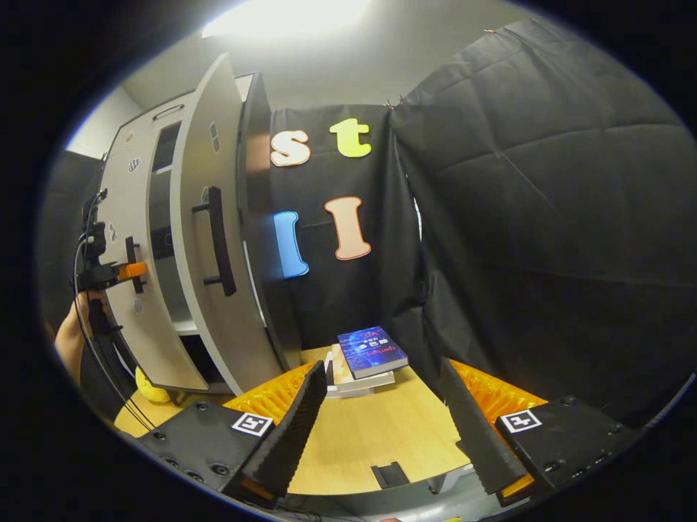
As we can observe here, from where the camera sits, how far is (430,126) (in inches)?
28.21

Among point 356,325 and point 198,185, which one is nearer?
point 198,185

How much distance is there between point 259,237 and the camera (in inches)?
20.41

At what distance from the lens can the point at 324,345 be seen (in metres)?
1.08

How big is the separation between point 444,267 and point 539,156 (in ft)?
2.18

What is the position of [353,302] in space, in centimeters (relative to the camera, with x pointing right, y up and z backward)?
(2.3, -22.4, -109.5)

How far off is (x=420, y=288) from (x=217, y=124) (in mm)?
1059

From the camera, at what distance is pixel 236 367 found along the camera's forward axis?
0.877 feet

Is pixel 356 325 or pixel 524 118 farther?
pixel 356 325

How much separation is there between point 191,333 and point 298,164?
0.91m

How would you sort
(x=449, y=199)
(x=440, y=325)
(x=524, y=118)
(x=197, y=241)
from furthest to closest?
1. (x=440, y=325)
2. (x=449, y=199)
3. (x=524, y=118)
4. (x=197, y=241)

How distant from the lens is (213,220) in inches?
9.33

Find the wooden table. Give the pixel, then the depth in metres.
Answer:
(366, 434), 0.416 metres

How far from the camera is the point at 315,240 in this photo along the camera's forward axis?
1.05 m

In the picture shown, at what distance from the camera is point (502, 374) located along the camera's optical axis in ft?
2.11

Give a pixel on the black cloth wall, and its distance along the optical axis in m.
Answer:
(555, 232), 0.366 m

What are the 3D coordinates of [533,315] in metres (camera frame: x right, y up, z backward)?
(0.503, -0.173, -0.483)

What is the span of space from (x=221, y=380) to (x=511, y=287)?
911 mm

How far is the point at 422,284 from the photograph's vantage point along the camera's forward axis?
107.3 centimetres
